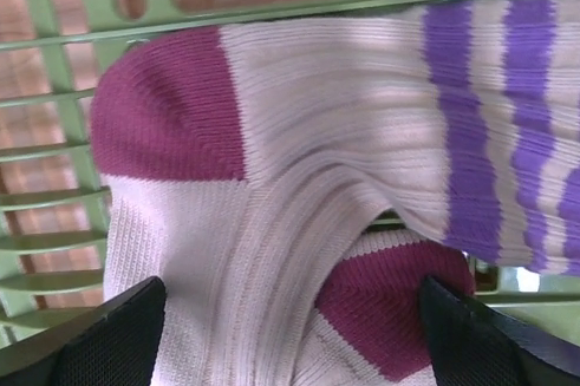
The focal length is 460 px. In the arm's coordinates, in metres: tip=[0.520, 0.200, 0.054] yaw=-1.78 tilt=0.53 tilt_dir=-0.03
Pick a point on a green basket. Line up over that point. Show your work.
Green basket: at (278, 0)
Spot straight below the gripper: (292, 290)
Gap right in the image ≈ -0.004 m
Gap up in the image ≈ 0.087 m
Image right, in the arm's axes = (cos(yaw), sin(yaw)) = (cos(-1.78), sin(-1.78)) = (-0.208, -0.978)
Image up, in the arm's axes = (-sin(yaw), cos(yaw)) = (0.978, -0.208)
Move = gap right × image right + gap up × image up = -0.004 × (-0.208, -0.978) + 0.087 × (0.978, -0.208) = (0.086, -0.014) m
Goal = tip + move = (0.520, 0.200) + (0.086, -0.014) = (0.606, 0.186) m
Length of the move = √(0.086² + (-0.014)²) = 0.087 m
Lined up already (within 0.02 m)? 0.087 ≥ 0.02, so no
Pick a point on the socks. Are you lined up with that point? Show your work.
Socks: at (278, 183)
Spot straight below the gripper: (292, 290)
Gap right in the image ≈ -0.004 m
Gap up in the image ≈ 0.037 m
Image right, in the arm's axes = (cos(yaw), sin(yaw)) = (cos(-1.78), sin(-1.78)) = (-0.208, -0.978)
Image up, in the arm's axes = (-sin(yaw), cos(yaw)) = (0.978, -0.208)
Move = gap right × image right + gap up × image up = -0.004 × (-0.208, -0.978) + 0.037 × (0.978, -0.208) = (0.037, -0.004) m
Goal = tip + move = (0.520, 0.200) + (0.037, -0.004) = (0.557, 0.196) m
Length of the move = √(0.037² + (-0.004)²) = 0.037 m
Lined up (within 0.02 m)? 0.037 ≥ 0.02, so no
